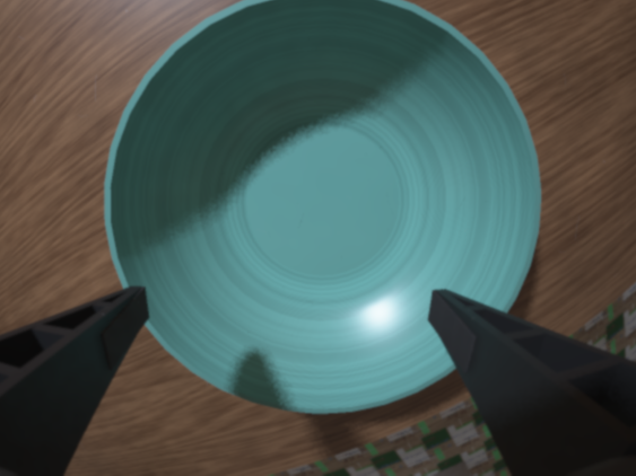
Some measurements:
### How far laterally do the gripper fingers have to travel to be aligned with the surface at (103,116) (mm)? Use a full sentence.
Seen from the wrist camera, the surface at (103,116) is offset from the fingertips by 101 mm to the left.

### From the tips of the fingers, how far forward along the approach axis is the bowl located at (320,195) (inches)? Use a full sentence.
The approach-axis offset between the TCP and the bowl located at (320,195) is 2.7 in.

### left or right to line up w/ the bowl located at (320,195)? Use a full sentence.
From the hand's current position, the bowl located at (320,195) is to the right.

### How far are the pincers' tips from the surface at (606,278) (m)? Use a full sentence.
Distance from the claw tips to the surface at (606,278) is estimated at 0.224 m.

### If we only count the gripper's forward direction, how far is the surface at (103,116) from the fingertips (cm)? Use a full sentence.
Counting only the direction the gripper points, the surface at (103,116) is ahead of the jaw tips by 8.0 cm.

